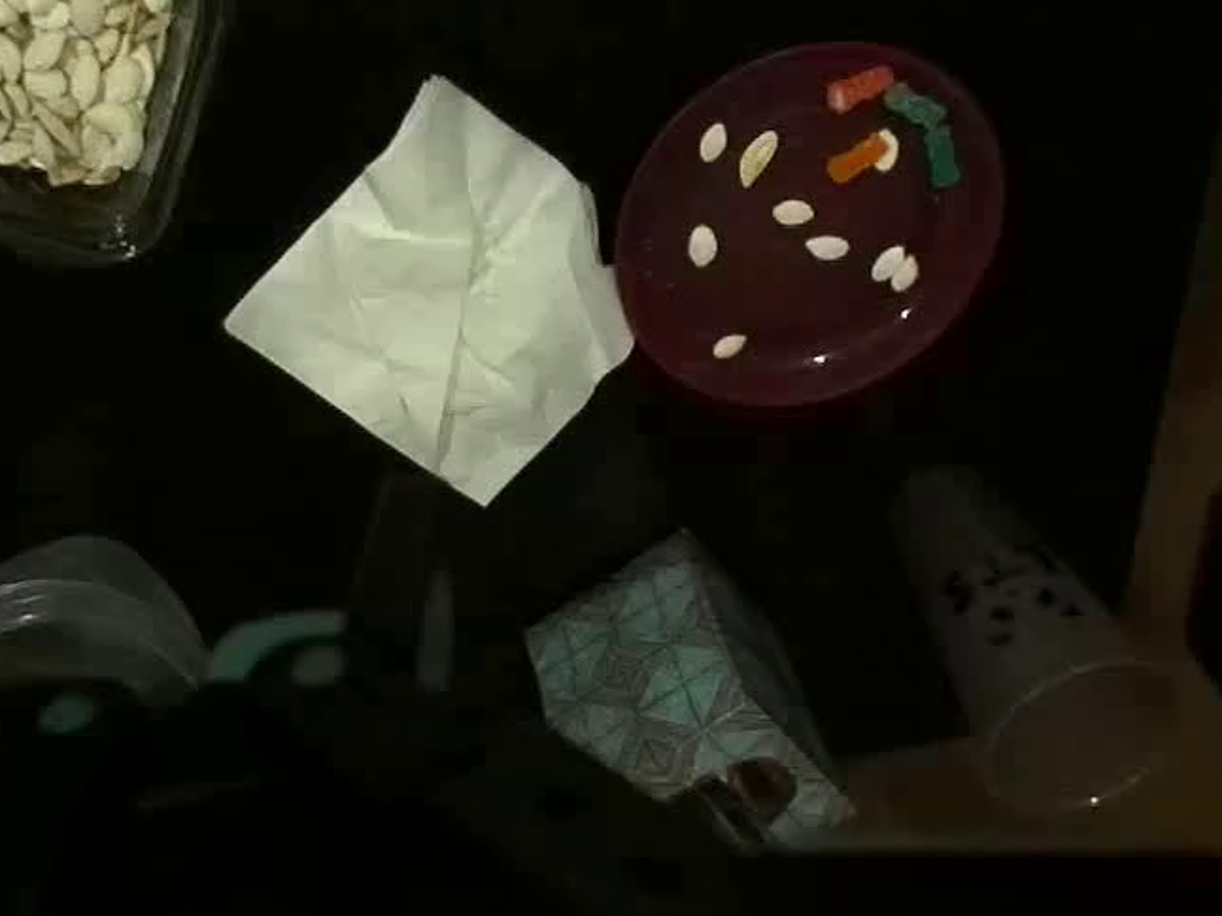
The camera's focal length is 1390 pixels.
### Does the round purple plate at (x=835, y=329) have to move left or right to be centred horizontally in the picture?
[a] left
[b] right
[a]

### Do you think the round purple plate at (x=835, y=329) is narrow enough for the gripper fingers if they open to 40 cm?
[a] Yes
[b] No
[a]

